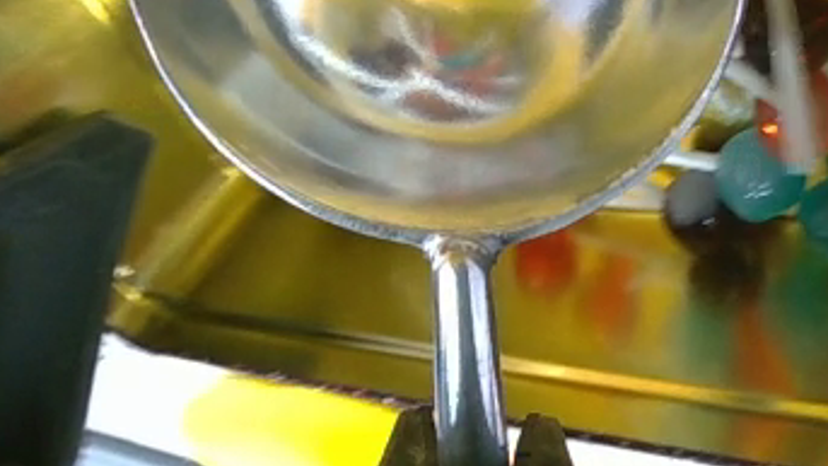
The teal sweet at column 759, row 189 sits 14 centimetres from the camera.
